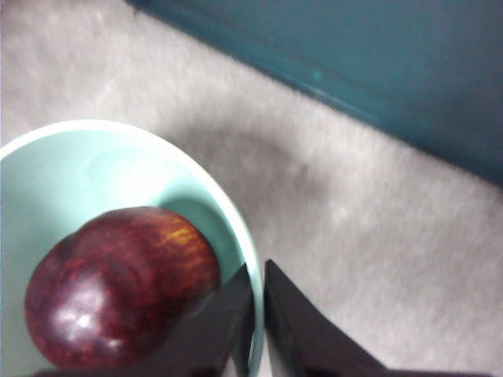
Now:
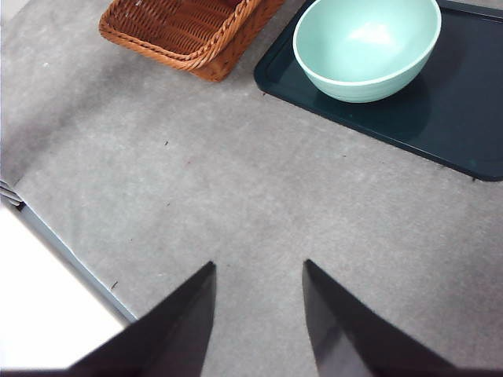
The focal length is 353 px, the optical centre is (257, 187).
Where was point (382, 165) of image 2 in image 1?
[383, 192]
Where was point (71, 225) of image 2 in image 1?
out of view
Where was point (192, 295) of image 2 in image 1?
on the gripper
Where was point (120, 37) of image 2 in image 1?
out of view
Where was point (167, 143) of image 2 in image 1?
out of view
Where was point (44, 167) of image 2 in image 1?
out of view
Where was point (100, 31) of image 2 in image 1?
out of view
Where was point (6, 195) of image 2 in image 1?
out of view
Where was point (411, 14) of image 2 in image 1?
out of view
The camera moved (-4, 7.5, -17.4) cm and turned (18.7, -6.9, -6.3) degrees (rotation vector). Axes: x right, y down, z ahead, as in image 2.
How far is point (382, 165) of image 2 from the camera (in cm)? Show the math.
In image 1: (383, 192)
Lens distortion: small
With the camera's turn undone = (383, 192) rotated by (-18.7, 6.9, 6.3) degrees = (436, 334)
Parallax in y = 334 − 165 = 169 px
Pixels from centre = 334 − 187 = 147 px
Depth = (focal length × move down − pixels from centre × move ahead) / parallax = (353 × 7.5 − 147 × (-17.4)) / 169 = (2647.5 − (-2557.8)) / 169 = 5205.3 / 169 = 30.8 cm
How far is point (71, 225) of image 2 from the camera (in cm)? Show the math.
In image 1: out of view, so can't triangulate
Depth ≈ 39.1 cm
